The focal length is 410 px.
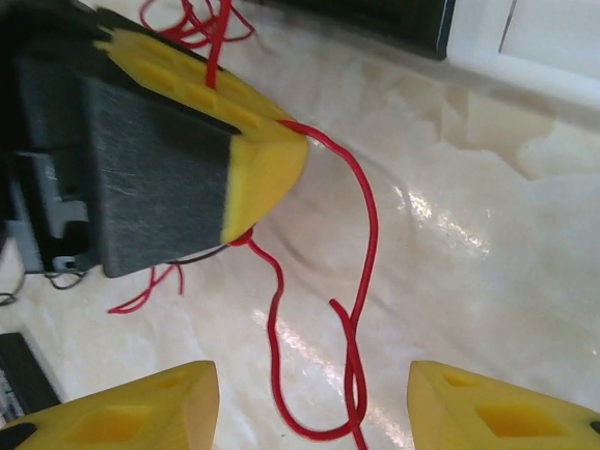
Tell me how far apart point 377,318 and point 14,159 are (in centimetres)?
12.8

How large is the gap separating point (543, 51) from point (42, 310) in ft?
0.97

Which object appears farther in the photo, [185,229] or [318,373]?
[318,373]

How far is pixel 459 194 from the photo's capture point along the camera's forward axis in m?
0.15

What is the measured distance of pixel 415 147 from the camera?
0.16 meters

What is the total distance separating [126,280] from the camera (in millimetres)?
228

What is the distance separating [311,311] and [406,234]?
5.2cm

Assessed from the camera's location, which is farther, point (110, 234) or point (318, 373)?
point (318, 373)

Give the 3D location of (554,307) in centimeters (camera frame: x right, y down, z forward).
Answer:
(8.5, 2.7, 13.2)

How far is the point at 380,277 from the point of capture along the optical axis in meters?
0.16

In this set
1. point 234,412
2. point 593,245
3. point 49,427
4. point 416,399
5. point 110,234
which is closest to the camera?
point 49,427

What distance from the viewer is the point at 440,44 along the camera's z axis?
0.12m

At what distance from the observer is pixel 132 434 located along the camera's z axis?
2.85 inches

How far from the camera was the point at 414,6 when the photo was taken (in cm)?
12.0

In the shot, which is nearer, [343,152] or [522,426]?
[522,426]

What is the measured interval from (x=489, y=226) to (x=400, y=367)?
63mm

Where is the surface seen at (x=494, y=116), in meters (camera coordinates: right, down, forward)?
(0.070, -0.039, 0.144)

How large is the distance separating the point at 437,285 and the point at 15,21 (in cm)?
14.7

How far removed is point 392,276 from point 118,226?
100 millimetres

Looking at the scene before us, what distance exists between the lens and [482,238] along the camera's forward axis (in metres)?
0.14

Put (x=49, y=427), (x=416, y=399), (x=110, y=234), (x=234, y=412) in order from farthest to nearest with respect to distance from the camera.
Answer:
1. (x=234, y=412)
2. (x=110, y=234)
3. (x=416, y=399)
4. (x=49, y=427)

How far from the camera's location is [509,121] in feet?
0.47

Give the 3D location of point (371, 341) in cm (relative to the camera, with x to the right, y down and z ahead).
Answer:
(2.8, 4.6, 16.1)
